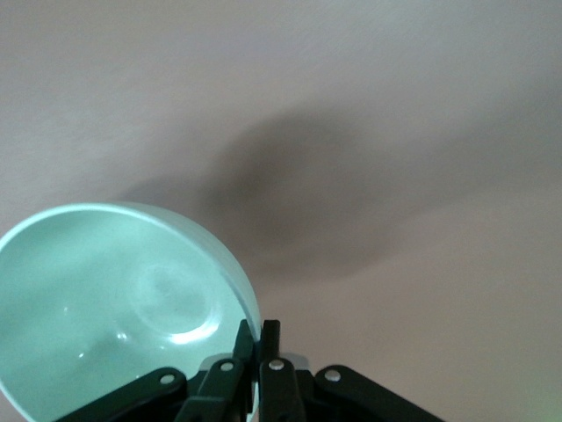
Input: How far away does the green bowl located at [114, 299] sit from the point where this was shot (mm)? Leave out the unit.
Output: 193
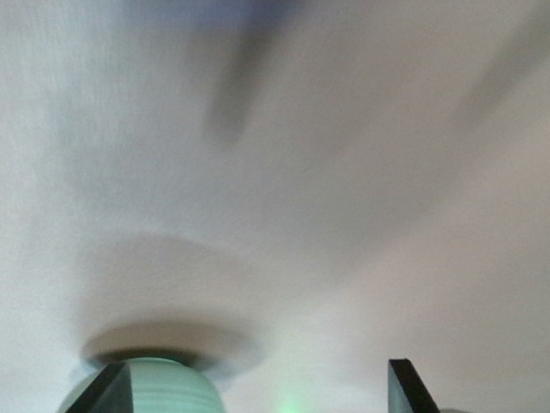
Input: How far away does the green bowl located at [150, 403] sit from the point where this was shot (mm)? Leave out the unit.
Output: 295
